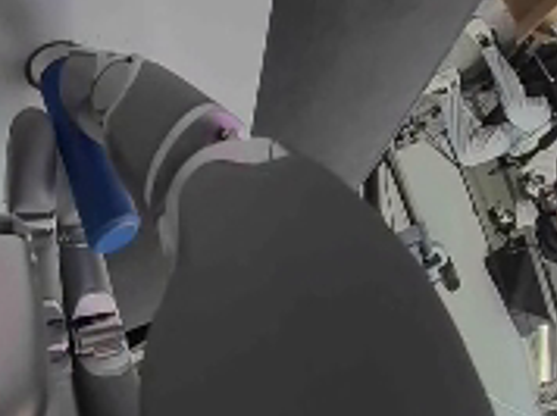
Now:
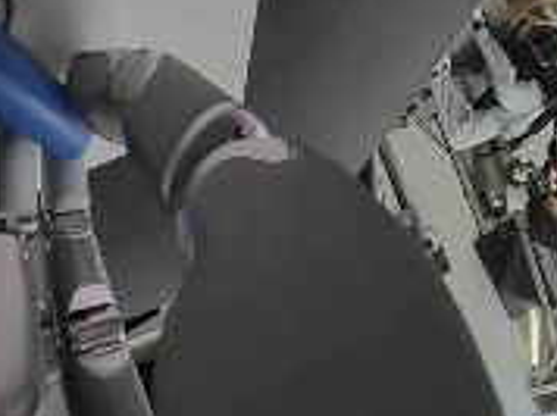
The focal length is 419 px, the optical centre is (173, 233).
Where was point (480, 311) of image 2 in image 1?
[486, 327]
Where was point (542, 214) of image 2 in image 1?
[551, 230]
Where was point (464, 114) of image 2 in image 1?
[473, 130]
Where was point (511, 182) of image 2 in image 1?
[521, 198]
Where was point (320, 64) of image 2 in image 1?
[320, 91]
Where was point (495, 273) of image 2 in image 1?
[505, 290]
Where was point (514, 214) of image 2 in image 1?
[524, 230]
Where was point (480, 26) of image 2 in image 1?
[488, 44]
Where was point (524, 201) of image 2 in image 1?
[533, 217]
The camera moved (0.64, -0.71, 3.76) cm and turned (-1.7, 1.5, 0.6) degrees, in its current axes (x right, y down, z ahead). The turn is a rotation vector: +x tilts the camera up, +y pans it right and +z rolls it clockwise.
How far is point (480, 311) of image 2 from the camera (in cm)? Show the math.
Same point in image 1: (486, 327)
Lens distortion: too large to triangulate
Estimated depth ≈ 259.3 cm
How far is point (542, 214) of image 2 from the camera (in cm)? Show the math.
Same point in image 1: (551, 230)
Lens distortion: too large to triangulate
Estimated depth ≈ 215.1 cm
